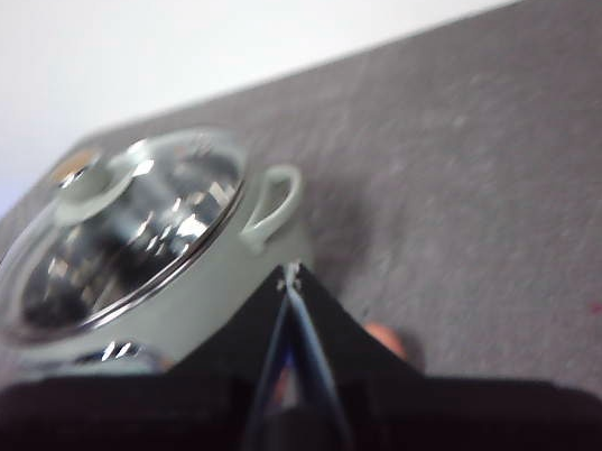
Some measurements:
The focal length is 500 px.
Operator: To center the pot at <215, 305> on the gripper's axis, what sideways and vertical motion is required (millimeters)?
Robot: Left by 49 mm / down by 127 mm.
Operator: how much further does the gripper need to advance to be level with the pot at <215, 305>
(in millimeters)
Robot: Approximately 169 mm.
